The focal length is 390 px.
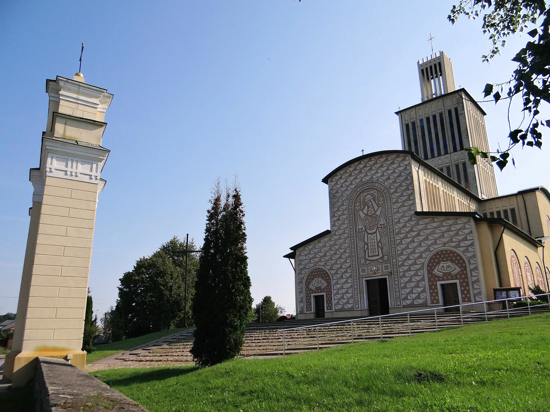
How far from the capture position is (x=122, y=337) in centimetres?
3775

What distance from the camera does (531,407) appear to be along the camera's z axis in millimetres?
4477

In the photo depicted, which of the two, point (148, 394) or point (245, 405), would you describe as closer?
point (245, 405)

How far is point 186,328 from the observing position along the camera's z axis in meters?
27.5

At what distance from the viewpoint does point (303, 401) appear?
6.00 metres

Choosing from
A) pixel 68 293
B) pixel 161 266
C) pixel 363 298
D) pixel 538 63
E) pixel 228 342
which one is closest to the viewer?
pixel 538 63

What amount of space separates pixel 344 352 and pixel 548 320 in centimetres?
730

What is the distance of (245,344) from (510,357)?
1208 centimetres

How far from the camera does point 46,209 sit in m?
8.16

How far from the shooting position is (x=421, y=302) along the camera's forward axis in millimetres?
22312

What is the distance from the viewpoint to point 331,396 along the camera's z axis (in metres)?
5.94

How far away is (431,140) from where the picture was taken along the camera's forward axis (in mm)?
46656

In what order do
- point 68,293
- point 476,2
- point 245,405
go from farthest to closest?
point 68,293 > point 245,405 > point 476,2

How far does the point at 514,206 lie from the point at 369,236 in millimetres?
17757

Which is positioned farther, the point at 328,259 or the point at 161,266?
the point at 161,266

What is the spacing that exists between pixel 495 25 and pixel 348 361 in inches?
258

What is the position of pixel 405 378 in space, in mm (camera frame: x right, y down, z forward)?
(2044, 2708, 6086)

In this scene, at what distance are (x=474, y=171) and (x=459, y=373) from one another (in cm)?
4212

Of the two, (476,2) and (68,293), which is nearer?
(476,2)

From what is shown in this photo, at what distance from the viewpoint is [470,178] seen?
43.1 meters

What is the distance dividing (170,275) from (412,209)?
28.4 metres

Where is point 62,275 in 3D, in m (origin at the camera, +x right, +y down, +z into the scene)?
(-4.34, 1.43, 7.94)

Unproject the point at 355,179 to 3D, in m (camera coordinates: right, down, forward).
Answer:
(5.72, -1.86, 27.56)
